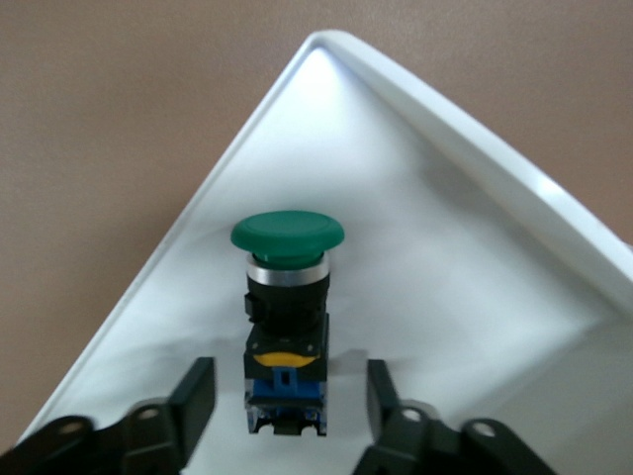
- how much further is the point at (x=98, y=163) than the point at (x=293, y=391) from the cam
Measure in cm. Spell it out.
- seven centimetres
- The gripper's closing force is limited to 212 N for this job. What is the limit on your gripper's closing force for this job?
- 212 N
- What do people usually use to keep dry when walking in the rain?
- An umbrella or raincoat
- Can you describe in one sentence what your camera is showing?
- A green mushroom-head push button with a black and blue body is in a white tray on a brown surface, with two black gripper fingers at the bottom of the view.
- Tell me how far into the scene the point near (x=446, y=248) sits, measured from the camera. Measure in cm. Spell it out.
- eighteen centimetres
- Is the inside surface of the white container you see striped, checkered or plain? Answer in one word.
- Plain
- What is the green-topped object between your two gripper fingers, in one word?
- Button
